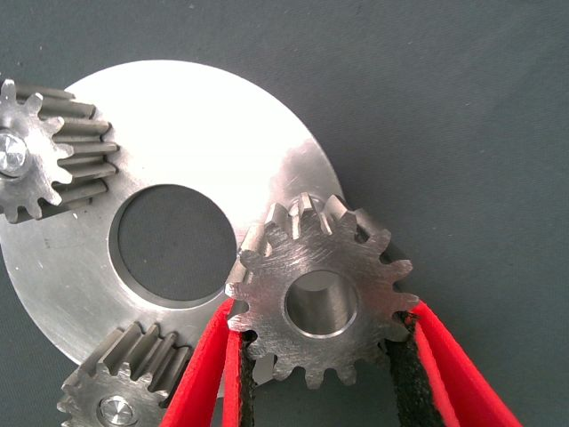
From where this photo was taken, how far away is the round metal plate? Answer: ~120 mm
